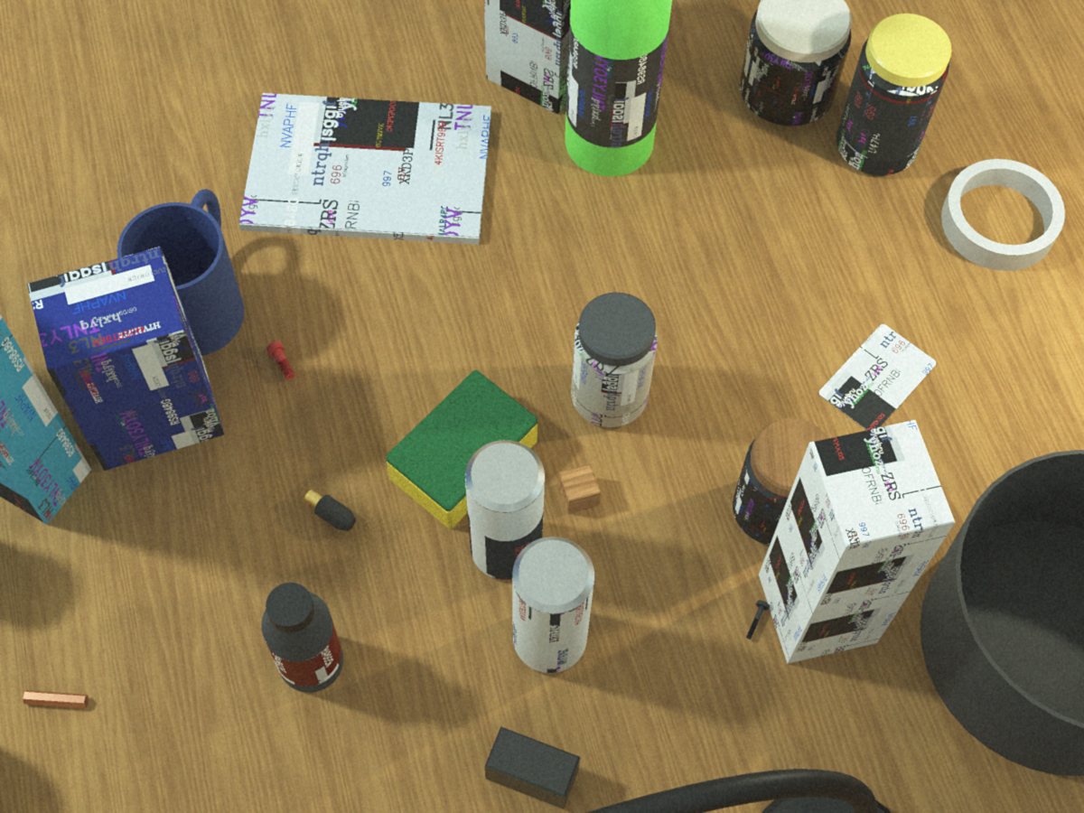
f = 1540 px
- What's the depth of the can at column 551, row 603 in this frame, in cm?
- 98.3 centimetres
- What is the depth value of the surface at column 568, row 191, in cm?
- 129.1 centimetres
- What's the 3D distance the jar at column 613, row 359 to the bolt at column 757, row 617, in cm?
- 21.4 centimetres
- How far into the scene is the bolt at column 757, row 617, counting from the camera, in cm?
- 111.4 centimetres
- What is the distance between the can at column 551, row 603 and the surface at column 45, row 453, measured point to point, in cm?
- 38.7 centimetres
- Along the viewing direction, how far away is the jar at column 613, row 359, in cm?
- 109.4 centimetres
